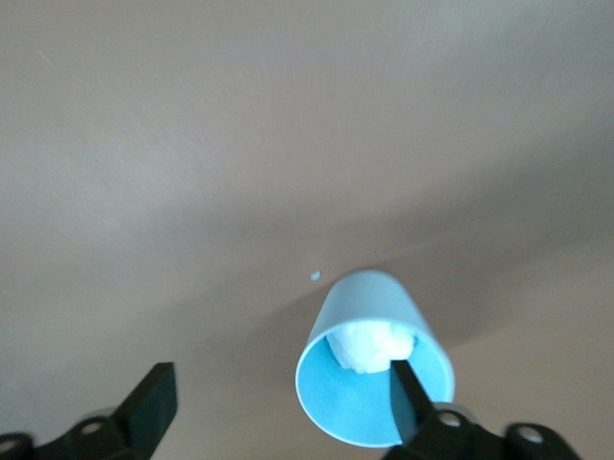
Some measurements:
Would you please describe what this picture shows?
A light-blue cup with something white inside lies on a plain surface, with two black gripper fingers at the bottom of the view and one of them reaching into the cup's opening.

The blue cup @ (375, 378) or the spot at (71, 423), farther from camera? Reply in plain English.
The farther one is the spot at (71, 423).

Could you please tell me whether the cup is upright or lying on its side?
Lying on its side

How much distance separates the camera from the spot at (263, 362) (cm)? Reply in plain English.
I'd estimate 27.8cm.

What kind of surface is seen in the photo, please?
A plain, smooth greyish-beige surface

